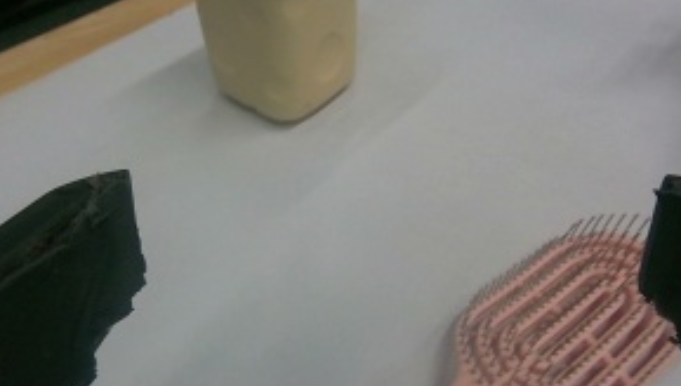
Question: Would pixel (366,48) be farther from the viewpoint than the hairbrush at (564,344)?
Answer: Yes.

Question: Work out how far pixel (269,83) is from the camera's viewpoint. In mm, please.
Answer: Approximately 319 mm.

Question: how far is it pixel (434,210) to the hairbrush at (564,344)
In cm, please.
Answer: Approximately 10 cm.

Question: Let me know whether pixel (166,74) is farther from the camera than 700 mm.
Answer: No.

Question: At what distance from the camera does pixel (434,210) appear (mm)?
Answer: Approximately 295 mm.

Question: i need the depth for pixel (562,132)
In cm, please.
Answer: Approximately 34 cm.

